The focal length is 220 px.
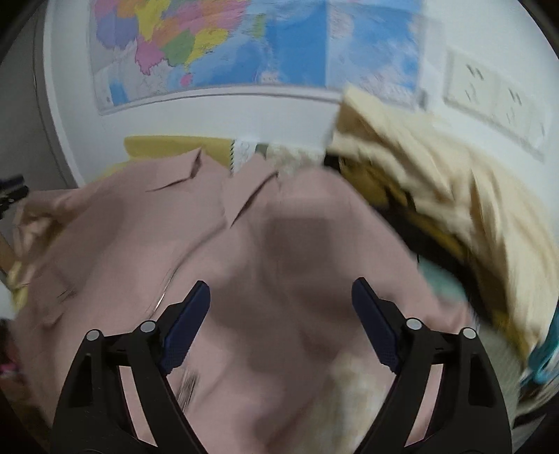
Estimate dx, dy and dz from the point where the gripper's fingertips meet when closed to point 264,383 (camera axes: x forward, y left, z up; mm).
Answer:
(14, 10, -92)

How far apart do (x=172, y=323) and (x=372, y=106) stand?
27.6cm

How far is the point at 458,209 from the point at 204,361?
299mm

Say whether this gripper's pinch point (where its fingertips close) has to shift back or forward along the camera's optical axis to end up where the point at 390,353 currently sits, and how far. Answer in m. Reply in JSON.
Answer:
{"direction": "back", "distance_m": 0.067}

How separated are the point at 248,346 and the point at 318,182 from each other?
0.634 ft

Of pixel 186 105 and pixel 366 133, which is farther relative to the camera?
pixel 186 105

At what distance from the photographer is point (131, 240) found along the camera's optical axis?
0.243 meters

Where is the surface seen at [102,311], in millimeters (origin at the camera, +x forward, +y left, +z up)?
(181, 208, -100)

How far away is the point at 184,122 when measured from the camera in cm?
43.7

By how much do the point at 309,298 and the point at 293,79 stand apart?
12.93 inches

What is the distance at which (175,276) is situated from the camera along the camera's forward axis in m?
0.213

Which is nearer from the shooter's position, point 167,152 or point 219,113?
point 219,113

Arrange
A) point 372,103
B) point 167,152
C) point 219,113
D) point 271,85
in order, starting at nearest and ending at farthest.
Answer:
1. point 372,103
2. point 271,85
3. point 219,113
4. point 167,152

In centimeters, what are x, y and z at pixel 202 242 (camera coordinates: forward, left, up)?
(24.8, 8.8, -1.7)

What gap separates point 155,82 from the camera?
38.3cm

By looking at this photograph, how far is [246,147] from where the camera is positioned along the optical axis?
40.8cm

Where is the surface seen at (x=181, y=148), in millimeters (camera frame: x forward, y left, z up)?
(463, 230, 192)

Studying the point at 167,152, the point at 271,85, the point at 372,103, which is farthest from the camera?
the point at 167,152

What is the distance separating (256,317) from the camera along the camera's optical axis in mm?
182

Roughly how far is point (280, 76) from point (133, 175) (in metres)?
0.317

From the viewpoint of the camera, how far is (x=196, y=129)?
0.438m

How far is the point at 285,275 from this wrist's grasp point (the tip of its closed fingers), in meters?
0.080

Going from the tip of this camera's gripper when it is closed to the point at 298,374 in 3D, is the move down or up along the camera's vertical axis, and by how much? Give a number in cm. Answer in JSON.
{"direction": "down", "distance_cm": 8.9}

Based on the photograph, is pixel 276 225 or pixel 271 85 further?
pixel 271 85

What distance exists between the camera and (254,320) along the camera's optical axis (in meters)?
0.181

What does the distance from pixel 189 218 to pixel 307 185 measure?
0.162 meters

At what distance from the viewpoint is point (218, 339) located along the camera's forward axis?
0.563 feet
